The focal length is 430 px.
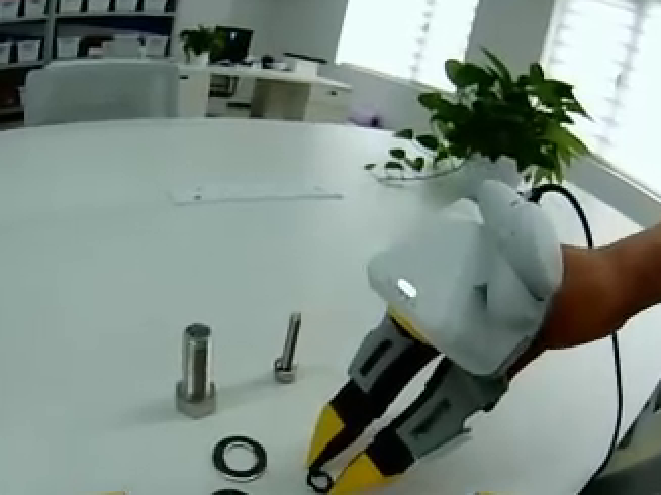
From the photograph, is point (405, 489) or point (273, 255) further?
point (273, 255)

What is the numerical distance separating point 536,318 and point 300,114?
3333 millimetres

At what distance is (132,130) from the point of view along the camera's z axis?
3.089 feet

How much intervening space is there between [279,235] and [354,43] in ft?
13.649

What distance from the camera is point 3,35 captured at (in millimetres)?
3111

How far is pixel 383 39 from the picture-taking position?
380.7 cm

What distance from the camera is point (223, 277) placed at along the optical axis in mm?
448

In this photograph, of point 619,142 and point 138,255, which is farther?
point 619,142

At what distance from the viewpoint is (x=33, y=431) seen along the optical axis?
0.726ft

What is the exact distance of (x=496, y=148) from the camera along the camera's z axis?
0.923 metres

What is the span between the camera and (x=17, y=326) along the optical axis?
0.304m

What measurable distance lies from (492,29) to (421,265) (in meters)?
3.356

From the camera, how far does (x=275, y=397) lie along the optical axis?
313mm

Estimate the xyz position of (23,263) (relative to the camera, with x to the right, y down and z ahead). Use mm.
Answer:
(-339, 6, 387)

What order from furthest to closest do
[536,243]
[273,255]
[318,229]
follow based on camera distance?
1. [318,229]
2. [273,255]
3. [536,243]

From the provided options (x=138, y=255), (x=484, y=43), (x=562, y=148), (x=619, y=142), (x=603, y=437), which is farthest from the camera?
(x=484, y=43)

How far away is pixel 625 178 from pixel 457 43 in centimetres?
174.4

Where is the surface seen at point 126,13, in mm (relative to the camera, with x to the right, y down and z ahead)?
(-2127, -2702, 3839)

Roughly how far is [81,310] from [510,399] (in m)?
0.420

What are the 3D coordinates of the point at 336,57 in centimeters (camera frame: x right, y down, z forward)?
(10.5, -207.7, 434.0)

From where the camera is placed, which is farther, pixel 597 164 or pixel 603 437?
pixel 597 164

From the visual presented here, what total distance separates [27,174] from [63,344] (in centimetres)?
48.6

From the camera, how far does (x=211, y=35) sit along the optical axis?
306.2 cm
